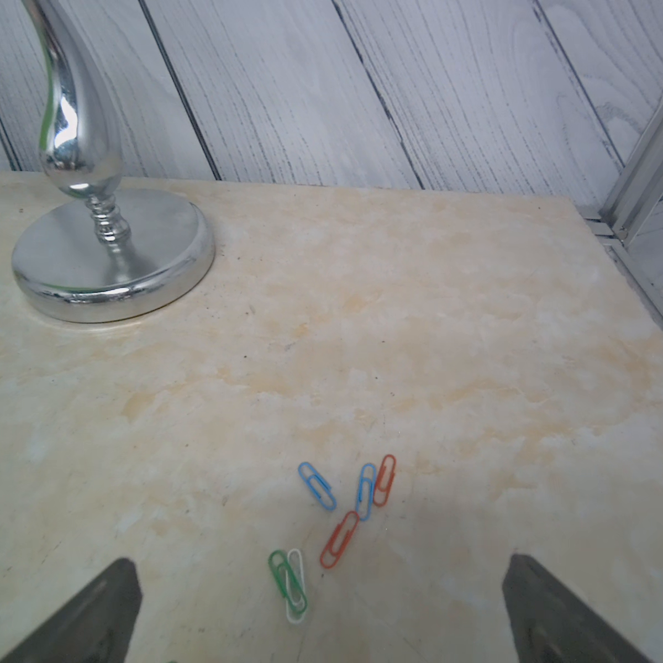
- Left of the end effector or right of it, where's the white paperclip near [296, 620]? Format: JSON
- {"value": "left"}
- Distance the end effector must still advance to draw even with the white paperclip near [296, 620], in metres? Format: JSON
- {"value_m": 0.03}
